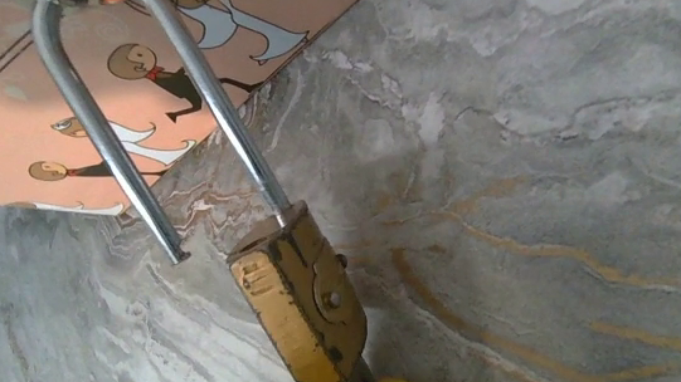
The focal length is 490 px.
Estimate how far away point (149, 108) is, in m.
0.129
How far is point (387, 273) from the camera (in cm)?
10.1
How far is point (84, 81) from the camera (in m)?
0.112
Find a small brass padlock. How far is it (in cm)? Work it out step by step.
Pixel: (288, 272)
Edges: (261, 223), (350, 374)
Span in pixels = sqrt((350 - 261)**2 + (374 - 223)**2) = 175 px
Actual span ~ 3.0 cm
Depth = focal length * actual span / span in pixels = 490 * 3.0 / 175 = 8.4 cm
